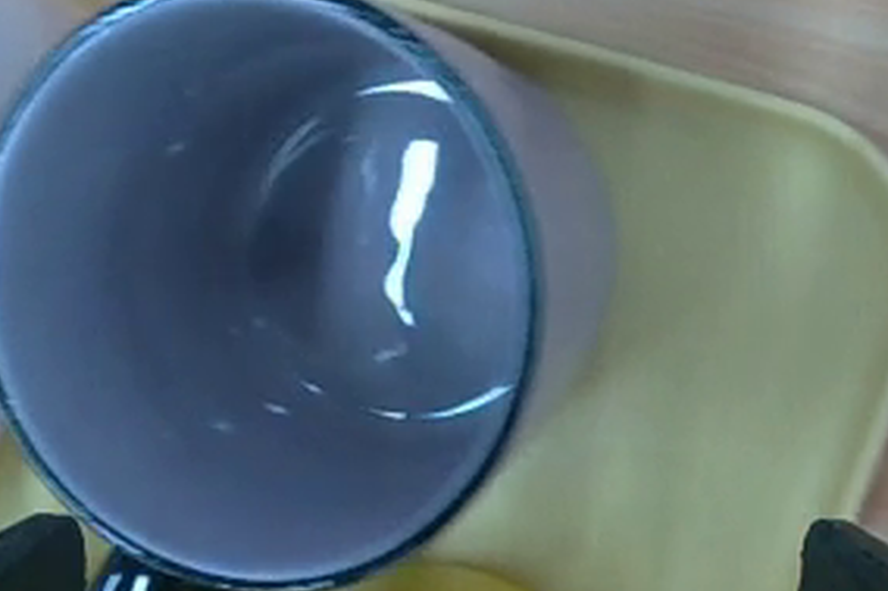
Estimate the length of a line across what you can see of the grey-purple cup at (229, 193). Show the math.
Real span ≈ 8.6 cm
Endpoints: (128, 0), (415, 545)
Span in pixels = √((415 - 128)² + (545 - 0)²) = 616 px
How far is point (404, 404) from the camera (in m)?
0.25
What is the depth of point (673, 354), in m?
0.24
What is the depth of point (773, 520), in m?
0.24
